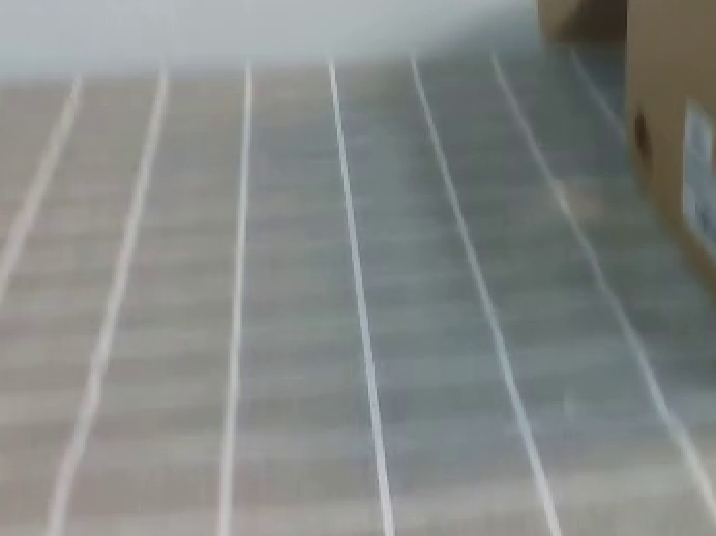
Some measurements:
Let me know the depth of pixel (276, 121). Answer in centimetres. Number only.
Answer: 67.1
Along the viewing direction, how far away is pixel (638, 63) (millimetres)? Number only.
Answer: 542
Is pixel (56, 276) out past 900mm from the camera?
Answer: no
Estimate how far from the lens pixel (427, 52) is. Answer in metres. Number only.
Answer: 0.754
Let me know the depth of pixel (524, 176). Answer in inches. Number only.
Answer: 23.2
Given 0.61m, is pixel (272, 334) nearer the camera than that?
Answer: yes
